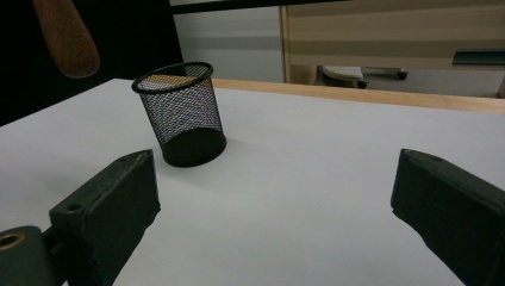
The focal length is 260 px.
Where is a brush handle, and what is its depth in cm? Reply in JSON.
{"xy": [69, 39], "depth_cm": 18.4}
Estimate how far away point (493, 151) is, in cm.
26.1
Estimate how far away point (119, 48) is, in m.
1.276
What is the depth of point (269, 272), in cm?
18.7
